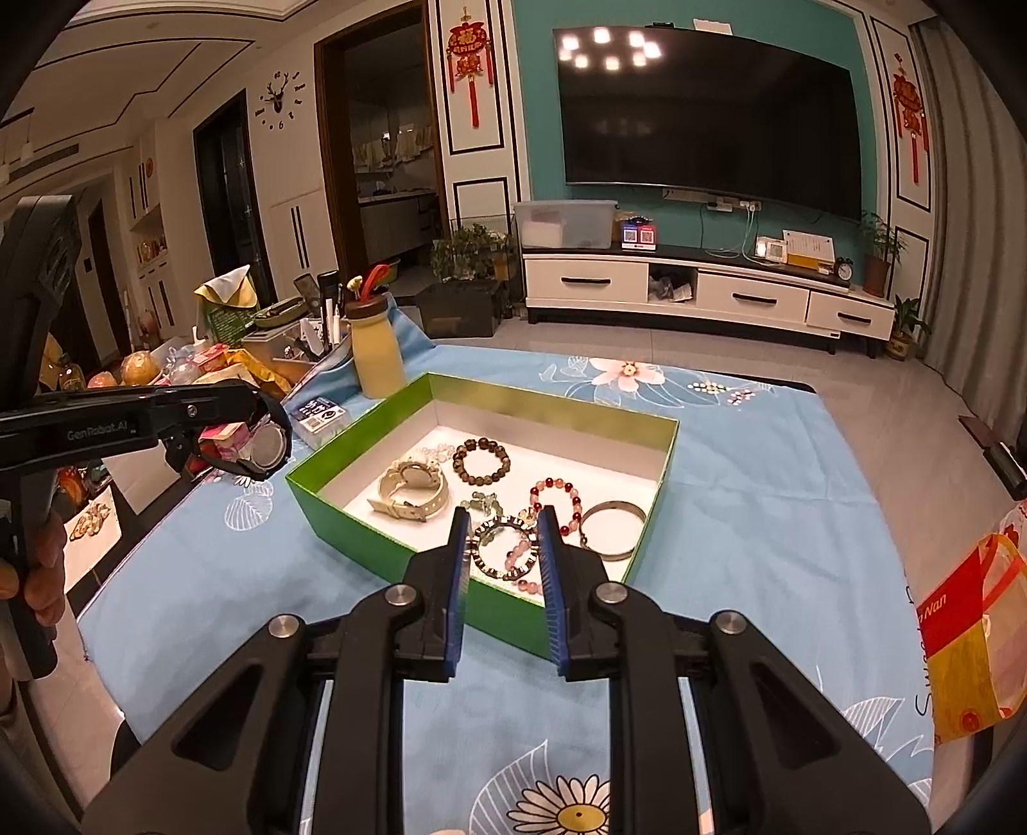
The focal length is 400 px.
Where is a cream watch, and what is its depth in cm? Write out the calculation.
Position in the image: (411, 489)
Edges: (406, 520), (414, 460)
Apparent size = √((414 − 406)² + (520 − 460)²) = 61 px
Actual size ≈ 5.6 cm
Depth = focal length × actual size ÷ apparent size = 400 × 5.6 ÷ 61 = 36.7 cm
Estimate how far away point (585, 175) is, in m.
1.72
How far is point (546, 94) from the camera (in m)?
1.54
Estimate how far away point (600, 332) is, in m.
1.85
